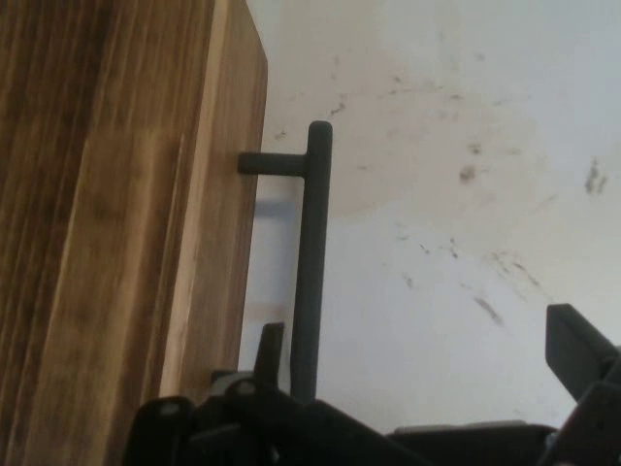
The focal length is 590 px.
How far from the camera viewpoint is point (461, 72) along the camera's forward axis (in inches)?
16.44

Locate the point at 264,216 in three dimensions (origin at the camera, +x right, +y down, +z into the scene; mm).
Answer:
(-33, -11, 409)

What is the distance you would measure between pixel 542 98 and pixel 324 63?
0.508 feet

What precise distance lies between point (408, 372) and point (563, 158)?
6.88 inches

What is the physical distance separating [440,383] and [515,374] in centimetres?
4.6

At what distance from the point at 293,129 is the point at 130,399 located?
0.778 feet

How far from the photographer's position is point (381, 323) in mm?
378

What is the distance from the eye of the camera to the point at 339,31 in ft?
1.436

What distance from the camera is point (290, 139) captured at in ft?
1.381

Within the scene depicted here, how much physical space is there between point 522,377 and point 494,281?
0.060 meters

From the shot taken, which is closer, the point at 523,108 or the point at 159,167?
the point at 159,167

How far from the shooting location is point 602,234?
14.86 inches

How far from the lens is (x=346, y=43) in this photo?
43.4 cm

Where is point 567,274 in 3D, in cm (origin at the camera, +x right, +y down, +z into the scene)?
(16.1, 2.6, 37.2)

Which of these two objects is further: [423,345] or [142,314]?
[423,345]

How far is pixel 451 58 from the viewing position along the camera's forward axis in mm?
421

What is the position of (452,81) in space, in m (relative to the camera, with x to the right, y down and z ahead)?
(0.100, -0.107, 0.417)

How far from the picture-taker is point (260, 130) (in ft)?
1.362

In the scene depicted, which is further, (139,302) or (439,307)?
(439,307)

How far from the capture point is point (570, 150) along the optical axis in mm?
394

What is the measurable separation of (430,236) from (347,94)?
12.0 cm
